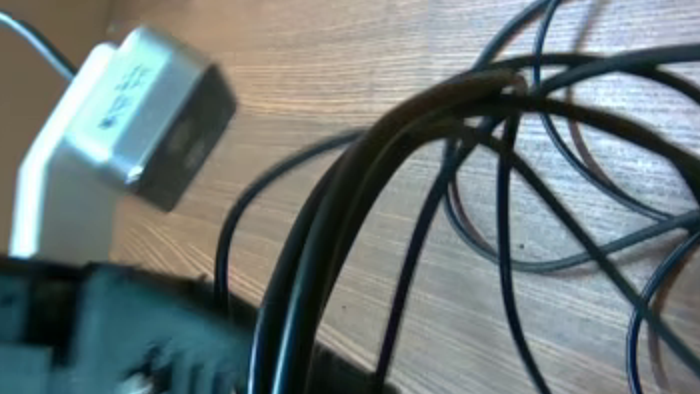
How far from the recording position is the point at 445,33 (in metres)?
0.35

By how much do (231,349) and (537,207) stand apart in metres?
0.19

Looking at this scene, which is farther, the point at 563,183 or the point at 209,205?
the point at 209,205

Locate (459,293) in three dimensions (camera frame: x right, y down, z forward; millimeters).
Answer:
(50, 46, 313)

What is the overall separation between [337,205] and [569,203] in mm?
212

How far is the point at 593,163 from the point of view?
0.889ft

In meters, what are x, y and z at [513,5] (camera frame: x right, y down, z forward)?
(0.073, -0.087, 0.316)

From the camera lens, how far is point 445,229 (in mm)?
328

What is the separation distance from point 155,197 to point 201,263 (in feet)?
1.22

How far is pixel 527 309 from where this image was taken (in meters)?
0.28

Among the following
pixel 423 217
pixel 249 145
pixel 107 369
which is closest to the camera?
pixel 107 369

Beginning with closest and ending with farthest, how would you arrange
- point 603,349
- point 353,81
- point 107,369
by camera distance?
point 107,369
point 603,349
point 353,81

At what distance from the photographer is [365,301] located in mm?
366

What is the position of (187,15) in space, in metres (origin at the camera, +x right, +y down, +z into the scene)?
(-0.163, -0.180, 0.643)

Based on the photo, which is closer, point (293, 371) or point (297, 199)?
point (293, 371)

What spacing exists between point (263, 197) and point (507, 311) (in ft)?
0.76

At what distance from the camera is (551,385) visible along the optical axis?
268 mm

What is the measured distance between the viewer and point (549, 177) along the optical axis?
0.28 m

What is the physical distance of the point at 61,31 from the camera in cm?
85.6

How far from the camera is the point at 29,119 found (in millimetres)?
841

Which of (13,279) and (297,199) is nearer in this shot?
(13,279)

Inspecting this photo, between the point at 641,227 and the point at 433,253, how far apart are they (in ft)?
0.34
